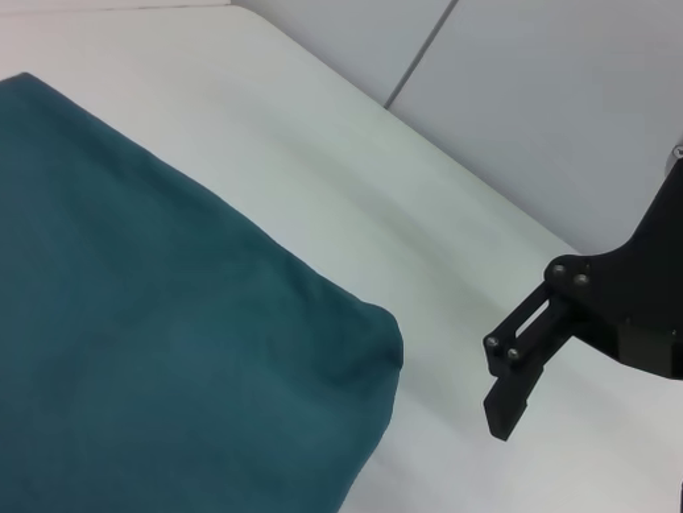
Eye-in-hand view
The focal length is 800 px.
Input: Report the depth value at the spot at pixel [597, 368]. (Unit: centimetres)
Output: Estimated at 59.0 centimetres.
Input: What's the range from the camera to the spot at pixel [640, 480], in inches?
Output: Roughly 19.5 inches.
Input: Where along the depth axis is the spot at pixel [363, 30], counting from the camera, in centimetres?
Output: Estimated at 79.0 centimetres.
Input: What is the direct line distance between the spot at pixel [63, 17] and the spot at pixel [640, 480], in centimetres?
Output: I get 48.6 centimetres.
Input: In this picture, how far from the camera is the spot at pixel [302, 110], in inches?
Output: It's about 26.6 inches away.
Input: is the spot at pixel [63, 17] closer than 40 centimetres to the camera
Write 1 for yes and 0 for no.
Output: 0
